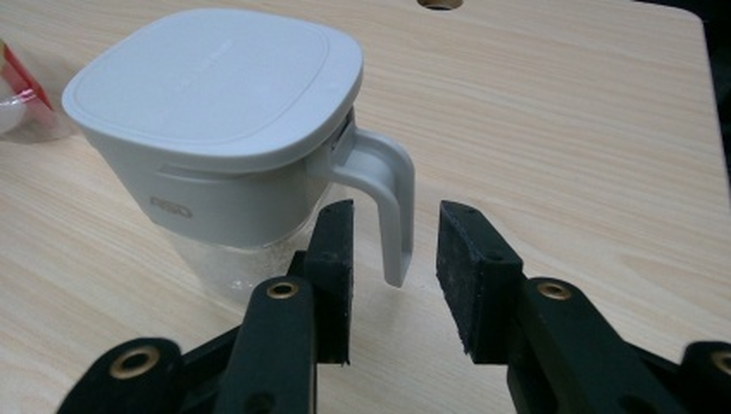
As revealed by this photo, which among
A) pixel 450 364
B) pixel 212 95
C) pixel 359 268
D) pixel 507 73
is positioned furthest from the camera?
pixel 507 73

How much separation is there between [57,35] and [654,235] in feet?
1.716

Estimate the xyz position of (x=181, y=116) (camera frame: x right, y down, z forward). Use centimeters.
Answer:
(-5.2, -2.6, 10.6)

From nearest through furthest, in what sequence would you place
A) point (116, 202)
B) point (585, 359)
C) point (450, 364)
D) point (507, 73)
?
1. point (585, 359)
2. point (450, 364)
3. point (116, 202)
4. point (507, 73)

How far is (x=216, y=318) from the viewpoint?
0.189 meters

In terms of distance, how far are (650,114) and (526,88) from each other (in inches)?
3.60

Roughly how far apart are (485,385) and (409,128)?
0.176 metres

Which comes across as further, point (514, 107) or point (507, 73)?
point (507, 73)

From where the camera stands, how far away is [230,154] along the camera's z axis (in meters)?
0.097

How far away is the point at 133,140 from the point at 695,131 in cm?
34.7

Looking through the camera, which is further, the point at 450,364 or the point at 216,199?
the point at 450,364

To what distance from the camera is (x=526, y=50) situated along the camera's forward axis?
1.108ft

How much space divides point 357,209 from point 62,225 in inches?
7.03

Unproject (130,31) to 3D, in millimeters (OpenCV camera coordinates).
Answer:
(-231, -172, 366)

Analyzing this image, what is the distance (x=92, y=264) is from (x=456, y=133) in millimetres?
243

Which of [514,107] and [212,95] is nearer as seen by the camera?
[212,95]

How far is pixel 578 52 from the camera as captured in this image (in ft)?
1.100

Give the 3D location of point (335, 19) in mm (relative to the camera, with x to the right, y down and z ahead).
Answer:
(-30, -189, 377)

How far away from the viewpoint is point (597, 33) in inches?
14.02

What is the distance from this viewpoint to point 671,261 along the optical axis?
205 millimetres

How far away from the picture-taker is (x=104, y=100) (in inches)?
4.30

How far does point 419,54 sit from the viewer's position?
336 mm

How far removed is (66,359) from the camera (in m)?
0.177
